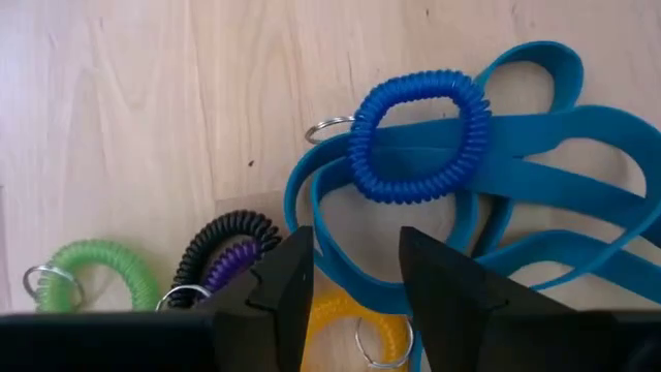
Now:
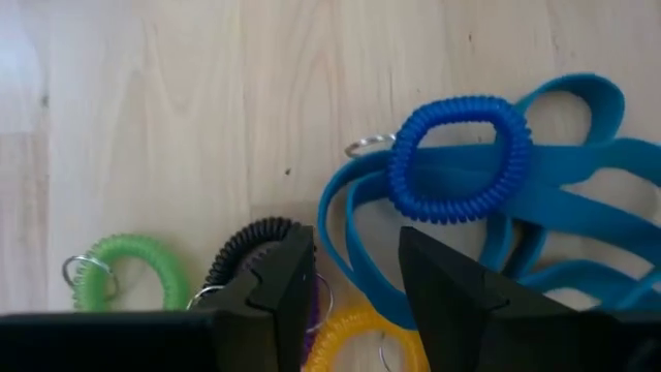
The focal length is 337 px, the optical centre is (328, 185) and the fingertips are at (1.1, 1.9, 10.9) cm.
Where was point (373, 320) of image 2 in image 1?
[347, 307]
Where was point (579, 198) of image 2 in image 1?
[546, 169]
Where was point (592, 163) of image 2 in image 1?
[555, 132]
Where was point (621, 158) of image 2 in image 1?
[584, 125]
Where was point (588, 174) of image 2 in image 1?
[553, 143]
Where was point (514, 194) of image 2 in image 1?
[477, 168]
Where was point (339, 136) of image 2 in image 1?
[300, 124]
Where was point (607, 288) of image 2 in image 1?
[580, 255]
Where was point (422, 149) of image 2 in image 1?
[382, 129]
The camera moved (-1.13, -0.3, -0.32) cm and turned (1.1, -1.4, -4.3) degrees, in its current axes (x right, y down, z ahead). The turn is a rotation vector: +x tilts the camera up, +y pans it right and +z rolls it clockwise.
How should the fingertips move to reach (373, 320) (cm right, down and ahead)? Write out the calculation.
In image 1: (347, 307)
Lens distortion: small
Corrected for the turn = (347, 307) rotated by (-1.1, 1.4, 4.3) degrees = (346, 316)
Shift in x = 346 - 373 = -27 px
Pixels from centre = 346 - 328 = 18 px
Depth = (focal length * move right - pixels from centre * move ahead) / shift = (337 * (-1.13) - 18 * (-0.32)) / (-27) = (-380.81 - (-5.76)) / (-27) = -375.05 / (-27) = 13.9 cm
Right of the camera = (x - centre x) * depth / focal length = (373 - 328) * 13.9 / 337 = 1.9 cm
Down from the camera = (y - centre y) * depth / focal length = (320 - 185) * 13.9 / 337 = 5.6 cm
From the fingertips = (right, down, depth) - fingertips = (1.9, 5.6, 13.9) - (1.1, 1.9, 10.9) = (0.8, 3.7, 3.0) cm
Between the fingers? no
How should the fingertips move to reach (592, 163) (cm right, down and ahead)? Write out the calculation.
In image 1: (555, 132)
Lens distortion: small
Corrected for the turn = (555, 132) rotated by (-1.1, 1.4, 4.3) degrees = (570, 155)
Shift in x = 570 - 592 = -22 px
Pixels from centre = 570 - 328 = 242 px
Depth = (focal length * move right - pixels from centre * move ahead) / shift = (337 * (-1.13) - 242 * (-0.32)) / (-22) = (-380.81 - (-77.44)) / (-22) = -303.37 / (-22) = 13.8 cm
Right of the camera = (x - centre x) * depth / focal length = (592 - 328) * 13.8 / 337 = 10.8 cm
Down from the camera = (y - centre y) * depth / focal length = (163 - 185) * 13.8 / 337 = -0.9 cm
From the fingertips = (right, down, depth) - fingertips = (10.8, -0.9, 13.8) - (1.1, 1.9, 10.9) = (9.7, -2.8, 2.9) cm
Between the fingers? no
